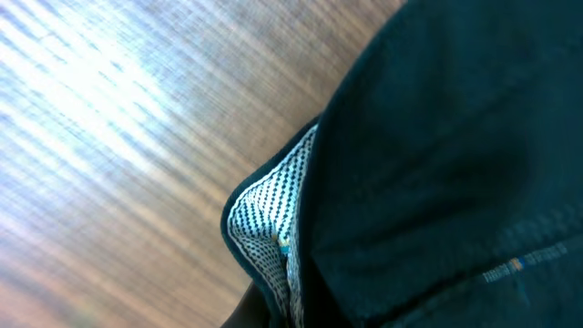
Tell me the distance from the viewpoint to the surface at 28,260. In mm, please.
126

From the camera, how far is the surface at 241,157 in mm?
99

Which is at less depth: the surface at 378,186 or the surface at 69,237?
surface at 378,186

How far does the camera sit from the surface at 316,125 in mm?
85

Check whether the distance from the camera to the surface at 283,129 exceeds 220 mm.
no

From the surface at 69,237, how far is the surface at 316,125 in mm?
111

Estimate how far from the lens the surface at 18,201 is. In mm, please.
112

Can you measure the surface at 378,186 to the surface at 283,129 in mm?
34

